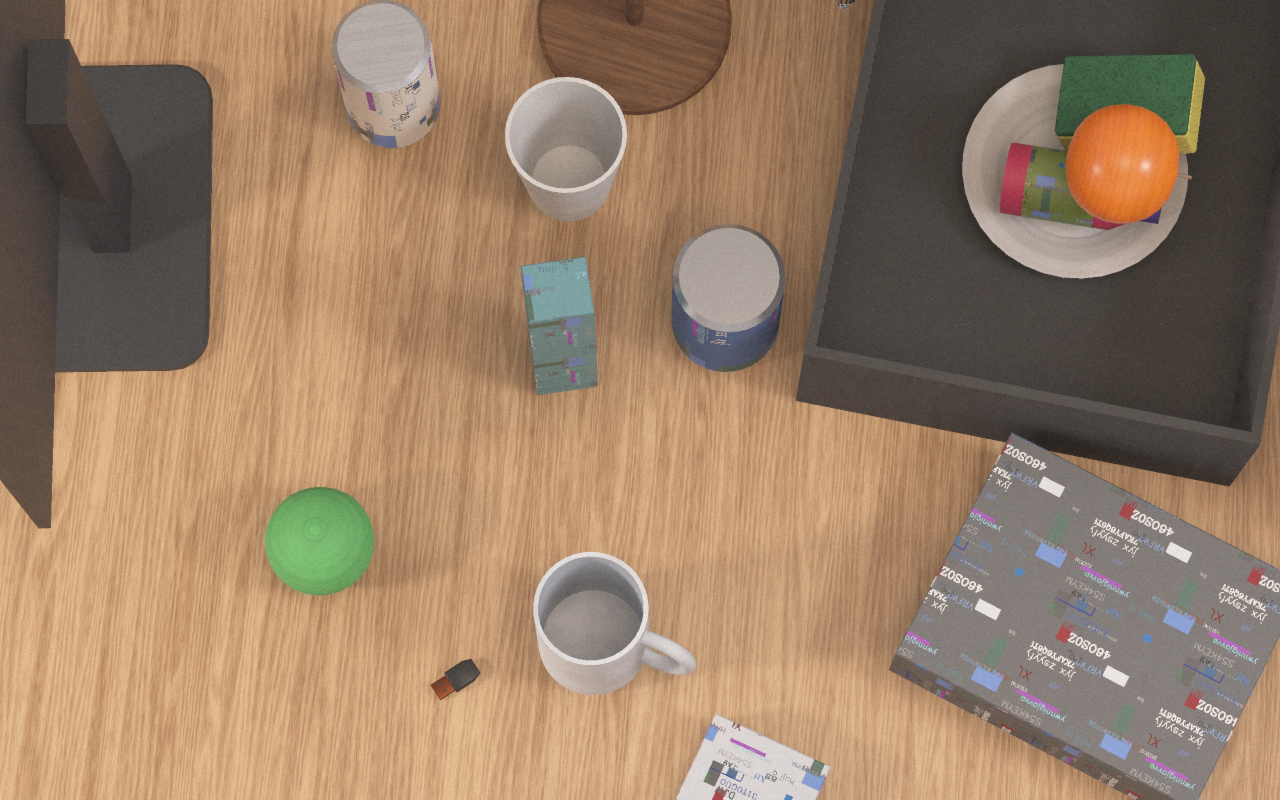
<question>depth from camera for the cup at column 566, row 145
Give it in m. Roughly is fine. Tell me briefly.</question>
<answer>The camera is separated from the cup at column 566, row 145 by 2.4 metres.</answer>
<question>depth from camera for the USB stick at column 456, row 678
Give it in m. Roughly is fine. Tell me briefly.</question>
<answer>The camera is separated from the USB stick at column 456, row 678 by 2.3 metres.</answer>
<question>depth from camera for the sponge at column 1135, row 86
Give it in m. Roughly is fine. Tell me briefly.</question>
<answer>The camera is separated from the sponge at column 1135, row 86 by 2.3 metres.</answer>
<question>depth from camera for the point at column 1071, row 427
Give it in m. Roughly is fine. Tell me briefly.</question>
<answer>The camera is separated from the point at column 1071, row 427 by 2.3 metres.</answer>
